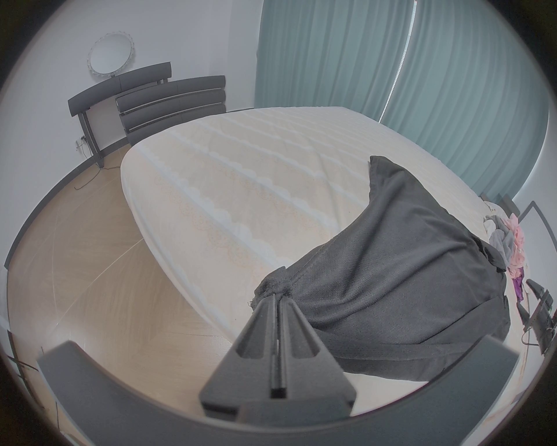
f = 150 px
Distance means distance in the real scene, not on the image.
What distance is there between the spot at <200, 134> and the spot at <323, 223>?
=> 31.0 centimetres.
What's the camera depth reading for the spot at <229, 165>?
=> 21.3 centimetres.
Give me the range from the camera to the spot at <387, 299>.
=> 10.5 centimetres.
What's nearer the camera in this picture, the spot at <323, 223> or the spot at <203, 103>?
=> The spot at <323, 223>.
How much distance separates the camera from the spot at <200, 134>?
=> 27.4 centimetres.
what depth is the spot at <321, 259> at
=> 12.2 centimetres.
